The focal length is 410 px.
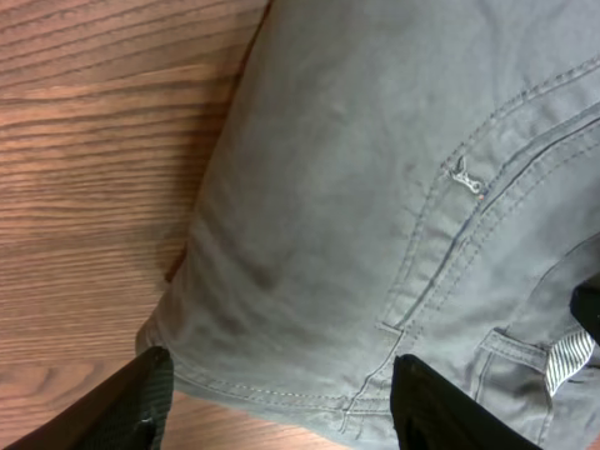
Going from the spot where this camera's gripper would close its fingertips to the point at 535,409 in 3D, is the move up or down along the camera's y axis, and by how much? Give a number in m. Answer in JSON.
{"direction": "down", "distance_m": 0.073}

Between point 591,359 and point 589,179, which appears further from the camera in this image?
point 591,359

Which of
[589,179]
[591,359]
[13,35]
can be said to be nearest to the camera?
[13,35]

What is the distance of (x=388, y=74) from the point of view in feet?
0.55

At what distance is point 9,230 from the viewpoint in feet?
0.68

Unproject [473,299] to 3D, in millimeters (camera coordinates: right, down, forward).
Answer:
(88, 38, 211)

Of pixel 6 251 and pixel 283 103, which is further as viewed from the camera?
pixel 6 251

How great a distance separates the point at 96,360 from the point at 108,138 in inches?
5.78

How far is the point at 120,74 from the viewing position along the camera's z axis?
0.17 m

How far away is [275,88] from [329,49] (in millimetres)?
26

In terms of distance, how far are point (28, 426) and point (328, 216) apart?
0.881 feet

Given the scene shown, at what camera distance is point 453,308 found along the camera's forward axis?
211mm

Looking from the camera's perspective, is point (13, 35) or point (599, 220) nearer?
point (13, 35)

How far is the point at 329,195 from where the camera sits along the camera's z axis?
17.9 centimetres

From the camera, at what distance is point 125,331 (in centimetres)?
24.1

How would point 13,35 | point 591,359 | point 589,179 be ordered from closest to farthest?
point 13,35, point 589,179, point 591,359

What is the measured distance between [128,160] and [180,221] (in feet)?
0.13

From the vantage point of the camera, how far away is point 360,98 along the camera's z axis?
169 millimetres

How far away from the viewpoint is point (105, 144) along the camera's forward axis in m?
0.19

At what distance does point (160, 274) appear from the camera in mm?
224

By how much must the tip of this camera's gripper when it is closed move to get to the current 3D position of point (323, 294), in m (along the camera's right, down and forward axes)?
(0.015, -0.001, 0.096)

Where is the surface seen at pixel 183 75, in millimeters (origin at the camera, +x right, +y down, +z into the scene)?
(-52, -66, 177)

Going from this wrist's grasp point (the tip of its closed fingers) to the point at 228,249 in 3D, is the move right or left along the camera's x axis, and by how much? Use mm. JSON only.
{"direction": "left", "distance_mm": 28}

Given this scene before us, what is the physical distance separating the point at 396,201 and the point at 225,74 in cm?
9.6

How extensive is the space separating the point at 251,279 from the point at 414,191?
8.4cm

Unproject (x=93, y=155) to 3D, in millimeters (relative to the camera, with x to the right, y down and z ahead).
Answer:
(-100, -33, 191)

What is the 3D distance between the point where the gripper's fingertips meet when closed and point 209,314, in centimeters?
9.9
